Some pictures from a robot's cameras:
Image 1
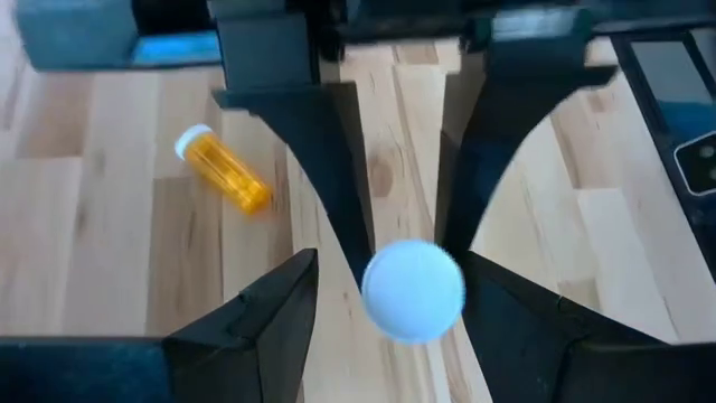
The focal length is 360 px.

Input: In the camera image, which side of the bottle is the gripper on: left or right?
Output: right
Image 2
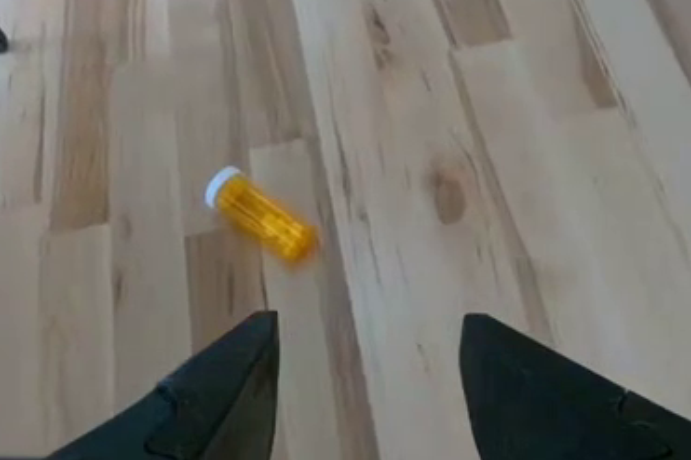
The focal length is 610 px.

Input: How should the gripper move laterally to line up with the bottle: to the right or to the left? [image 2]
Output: left
